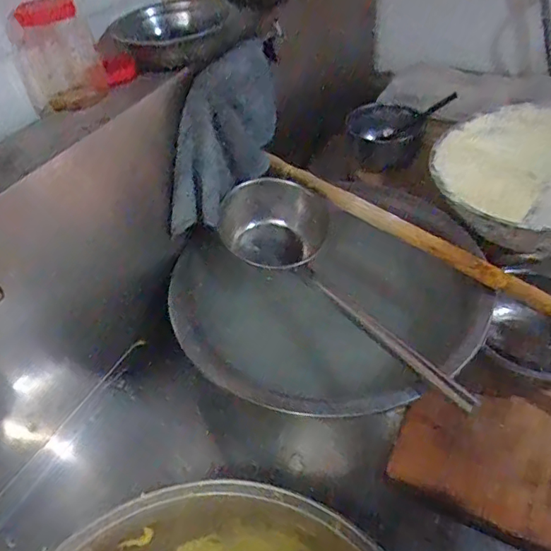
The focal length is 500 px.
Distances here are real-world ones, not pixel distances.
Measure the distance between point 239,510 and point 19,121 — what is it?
0.593 metres

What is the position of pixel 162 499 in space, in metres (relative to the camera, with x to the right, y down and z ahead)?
(-0.144, 0.286, 0.645)

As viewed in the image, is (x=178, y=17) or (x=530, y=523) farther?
(x=178, y=17)

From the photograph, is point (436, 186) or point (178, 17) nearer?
point (178, 17)

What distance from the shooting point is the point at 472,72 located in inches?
41.49

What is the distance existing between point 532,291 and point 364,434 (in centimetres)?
29.4

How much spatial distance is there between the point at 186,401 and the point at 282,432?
0.517 ft

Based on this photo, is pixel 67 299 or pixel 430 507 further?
pixel 67 299

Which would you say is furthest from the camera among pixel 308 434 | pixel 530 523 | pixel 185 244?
pixel 185 244

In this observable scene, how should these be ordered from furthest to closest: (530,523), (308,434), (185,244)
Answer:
(185,244) → (308,434) → (530,523)

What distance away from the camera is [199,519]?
0.671 m

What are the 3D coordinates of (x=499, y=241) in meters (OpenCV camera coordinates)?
(0.371, -0.056, 0.837)

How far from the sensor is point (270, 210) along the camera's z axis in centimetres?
89.8

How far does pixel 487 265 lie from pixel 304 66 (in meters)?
0.541

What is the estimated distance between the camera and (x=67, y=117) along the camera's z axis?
0.699 meters

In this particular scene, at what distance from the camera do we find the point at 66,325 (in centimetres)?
75.7

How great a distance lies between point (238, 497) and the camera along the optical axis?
0.637 m

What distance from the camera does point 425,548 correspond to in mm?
624

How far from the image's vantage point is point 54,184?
0.733 meters

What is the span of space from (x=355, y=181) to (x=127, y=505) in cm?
70.7

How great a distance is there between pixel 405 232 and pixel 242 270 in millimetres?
261

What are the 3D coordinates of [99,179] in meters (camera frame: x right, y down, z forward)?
(-0.261, -0.143, 0.747)

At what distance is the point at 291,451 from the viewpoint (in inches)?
28.42
